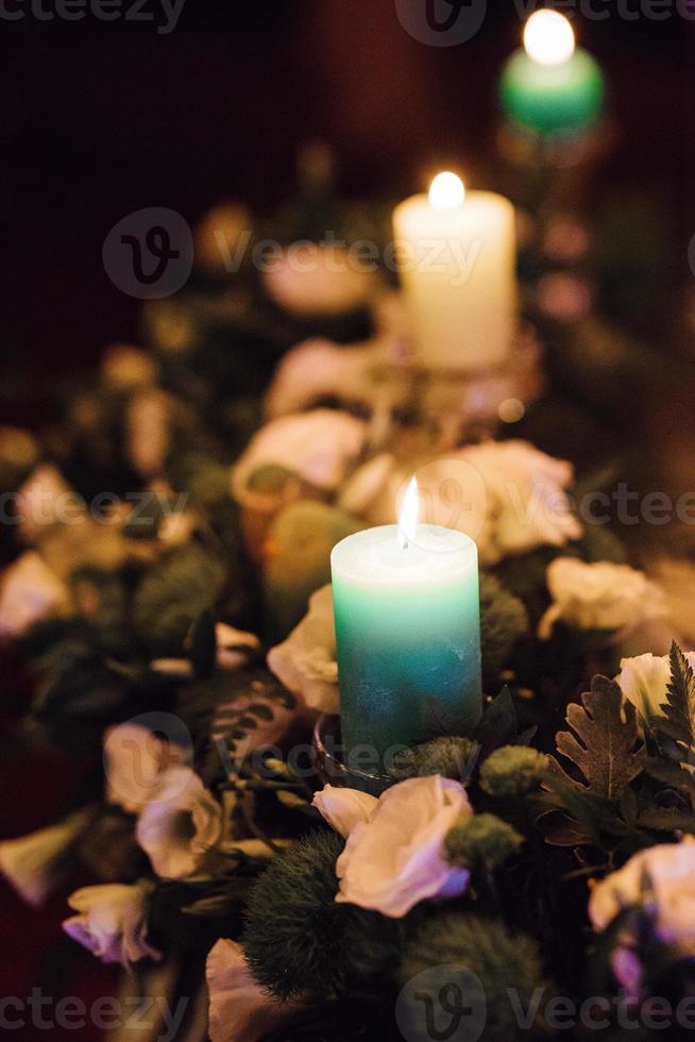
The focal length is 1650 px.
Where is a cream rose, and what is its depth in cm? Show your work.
Position in the image: (396, 843)
Edge pixels: (336, 896), (462, 788)
Apparent span = √((462 − 336)² + (896 − 788)²) = 166 px
Actual span ≈ 6.8 cm
Distance from the camera = focal length × actual span / apparent span = 1650 × 6.8 / 166 = 67.6 cm
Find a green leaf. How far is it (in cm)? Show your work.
Position in the image: (603, 740)
Edge pixels: (595, 677), (611, 800)
Apparent span = √((611 − 595)² + (800 − 677)²) = 124 px
Actual span ≈ 5.4 cm
Distance from the camera = focal length × actual span / apparent span = 1650 × 5.4 / 124 = 71.9 cm
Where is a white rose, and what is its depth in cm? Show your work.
Position in the image: (502, 497)
Edge pixels: (419, 480), (578, 520)
Apparent span = √((578 − 419)² + (520 − 480)²) = 164 px
Actual span ≈ 9.3 cm
Distance from the camera = focal length × actual span / apparent span = 1650 × 9.3 / 164 = 93.6 cm
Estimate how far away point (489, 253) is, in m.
1.157
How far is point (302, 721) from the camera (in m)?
0.848
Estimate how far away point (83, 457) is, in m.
1.284
